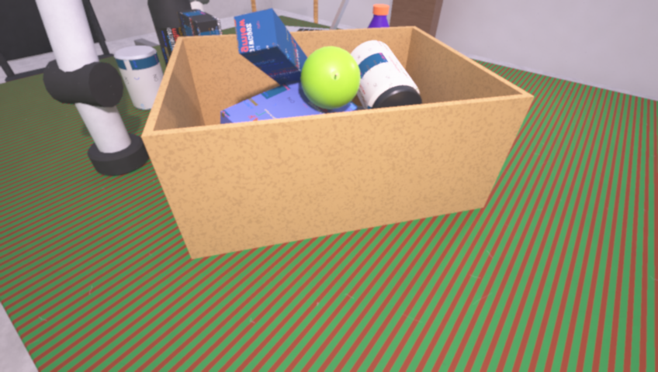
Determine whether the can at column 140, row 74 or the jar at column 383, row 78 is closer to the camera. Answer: the jar
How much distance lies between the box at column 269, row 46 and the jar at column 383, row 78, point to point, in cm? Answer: about 18.8 cm
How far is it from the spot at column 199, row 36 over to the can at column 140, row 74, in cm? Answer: about 19.8 cm
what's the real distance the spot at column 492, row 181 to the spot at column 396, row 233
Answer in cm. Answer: about 14.8 cm
